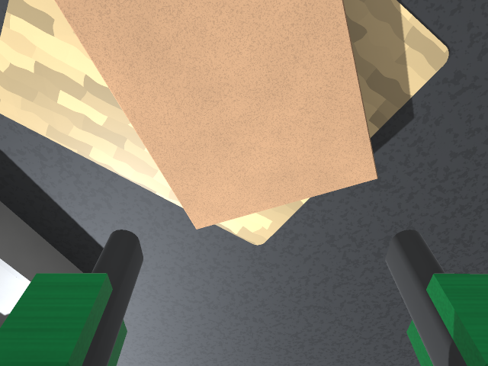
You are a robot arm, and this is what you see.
<question>How far away along the pointing direction is the box near (234, 96) from the gripper fingertips, in mm?</question>
<answer>112</answer>
<question>What lateral correction lines the TCP up with the box near (234, 96), in mm? Count right as positive.</question>
<answer>-15</answer>
<question>left or right of the gripper, pixel (392, 290)?</question>
<answer>right</answer>
<question>Report fingertip-to-pixel (220, 224) range. In mm, please.</question>
<answer>181</answer>
<question>Would you say pixel (142, 126) is left or right of the gripper?</question>
<answer>left</answer>
<question>How far must the end effector move forward until its tips are level with pixel (142, 126), in mm?</question>
<answer>113</answer>
<question>Along the line the hand is pointing, how far ahead of the fingertips does pixel (392, 290) lie, in mm?</question>
<answer>138</answer>
